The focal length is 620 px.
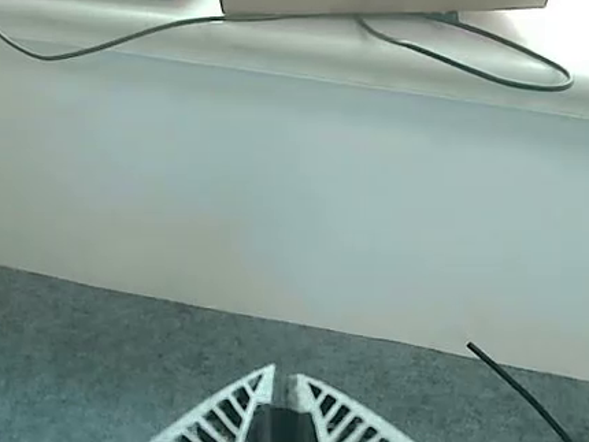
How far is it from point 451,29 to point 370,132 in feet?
0.263

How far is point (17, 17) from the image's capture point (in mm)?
383

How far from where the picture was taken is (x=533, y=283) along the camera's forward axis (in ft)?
1.451

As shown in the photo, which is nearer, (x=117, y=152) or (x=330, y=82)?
(x=330, y=82)

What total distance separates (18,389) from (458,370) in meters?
0.350

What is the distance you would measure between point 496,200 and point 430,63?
0.118m

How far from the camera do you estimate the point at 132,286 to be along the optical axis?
1.861ft

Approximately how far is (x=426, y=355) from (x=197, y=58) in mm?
302

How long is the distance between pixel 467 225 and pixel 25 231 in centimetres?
37.9

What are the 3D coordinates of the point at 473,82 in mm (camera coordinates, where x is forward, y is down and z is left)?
(332, -74, -96)

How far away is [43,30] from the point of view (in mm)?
384

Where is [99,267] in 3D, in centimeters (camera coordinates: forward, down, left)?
(56.2, 4.2, 17.3)

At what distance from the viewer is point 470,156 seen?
0.389 meters

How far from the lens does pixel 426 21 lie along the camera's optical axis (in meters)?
0.355

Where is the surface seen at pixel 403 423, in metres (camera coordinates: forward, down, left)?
(0.461, 0.156, -0.083)

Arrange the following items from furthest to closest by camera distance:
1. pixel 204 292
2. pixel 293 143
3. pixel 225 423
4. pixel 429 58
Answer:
pixel 204 292, pixel 293 143, pixel 429 58, pixel 225 423

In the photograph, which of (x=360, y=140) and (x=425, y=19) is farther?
(x=360, y=140)

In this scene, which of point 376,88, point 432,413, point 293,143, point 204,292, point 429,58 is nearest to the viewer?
point 429,58

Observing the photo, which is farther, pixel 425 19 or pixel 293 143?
pixel 293 143

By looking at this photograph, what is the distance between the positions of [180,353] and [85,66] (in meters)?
0.235

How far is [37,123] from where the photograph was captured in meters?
0.471

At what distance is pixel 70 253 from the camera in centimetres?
56.0

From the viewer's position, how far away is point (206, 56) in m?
0.371
